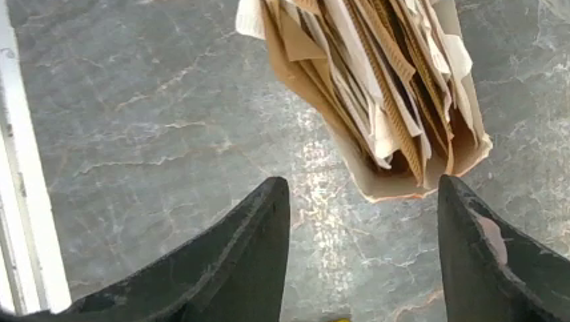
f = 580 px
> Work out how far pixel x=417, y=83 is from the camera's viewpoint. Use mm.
216 mm
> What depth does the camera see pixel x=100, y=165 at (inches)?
15.5 in
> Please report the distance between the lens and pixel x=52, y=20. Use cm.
37.6 cm
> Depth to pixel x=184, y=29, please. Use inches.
14.4 in
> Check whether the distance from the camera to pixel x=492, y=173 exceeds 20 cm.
yes
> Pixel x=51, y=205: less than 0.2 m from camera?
no
